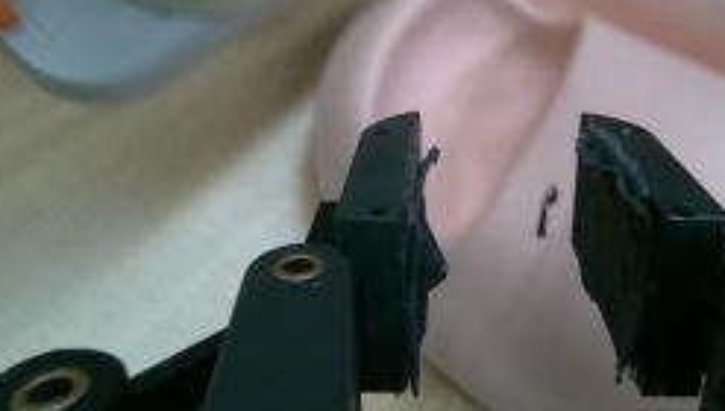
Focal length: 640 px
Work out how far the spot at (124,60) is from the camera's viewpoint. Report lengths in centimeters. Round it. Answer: 19 cm
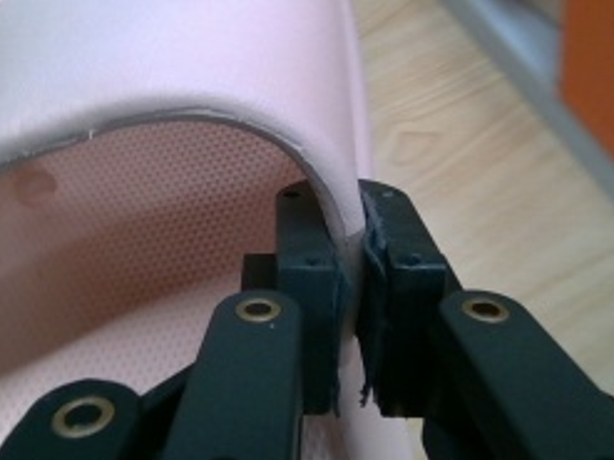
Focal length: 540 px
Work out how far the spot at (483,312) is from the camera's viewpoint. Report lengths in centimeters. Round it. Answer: 8 cm
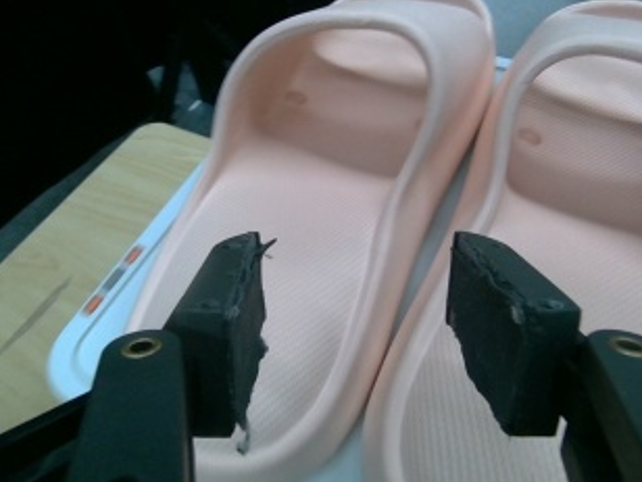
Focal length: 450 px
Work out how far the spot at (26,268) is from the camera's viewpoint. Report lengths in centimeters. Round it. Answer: 42 cm
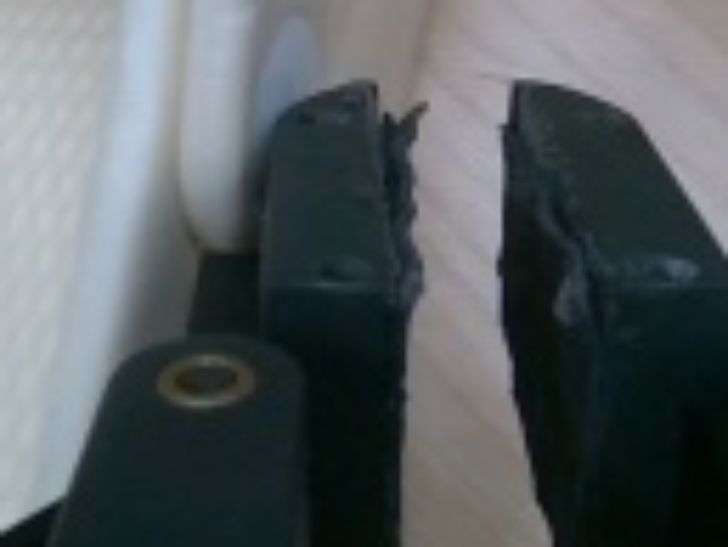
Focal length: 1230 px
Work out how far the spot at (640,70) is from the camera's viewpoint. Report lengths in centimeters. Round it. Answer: 16 cm
